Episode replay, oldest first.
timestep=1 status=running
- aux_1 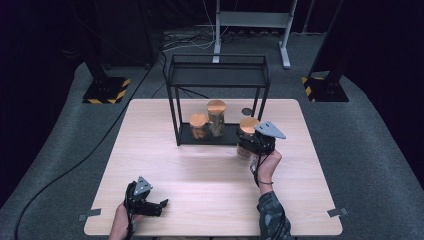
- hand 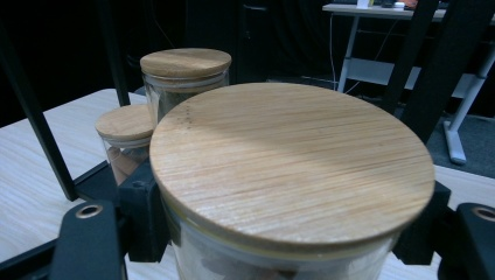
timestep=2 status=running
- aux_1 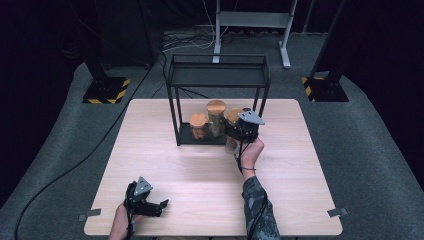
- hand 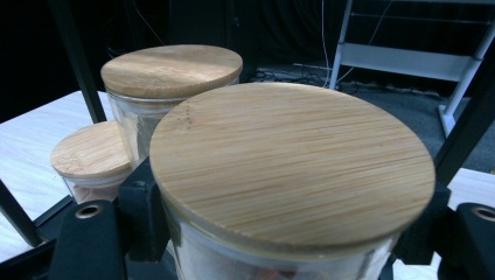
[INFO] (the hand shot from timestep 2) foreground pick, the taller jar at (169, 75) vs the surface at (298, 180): the surface at (298, 180)
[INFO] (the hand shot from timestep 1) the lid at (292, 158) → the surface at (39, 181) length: 37.5 centimeters
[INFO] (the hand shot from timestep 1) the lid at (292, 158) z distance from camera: 7.2 centimeters
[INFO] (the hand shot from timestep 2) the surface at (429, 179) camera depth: 6.7 centimeters
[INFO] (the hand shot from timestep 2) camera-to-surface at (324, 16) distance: 173.6 centimeters
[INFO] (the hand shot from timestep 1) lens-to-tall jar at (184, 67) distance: 17.1 centimeters
